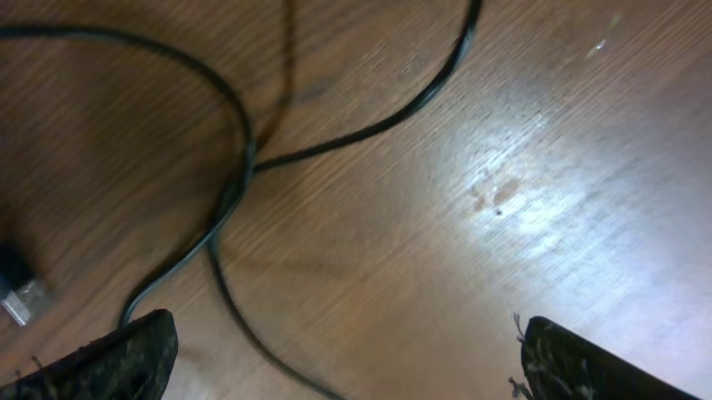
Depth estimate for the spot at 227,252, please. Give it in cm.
15.2 cm
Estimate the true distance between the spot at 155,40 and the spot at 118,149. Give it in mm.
42 mm
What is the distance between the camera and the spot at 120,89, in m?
0.126 m
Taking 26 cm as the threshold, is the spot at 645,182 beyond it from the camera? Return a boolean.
false
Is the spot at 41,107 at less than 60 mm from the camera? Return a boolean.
false
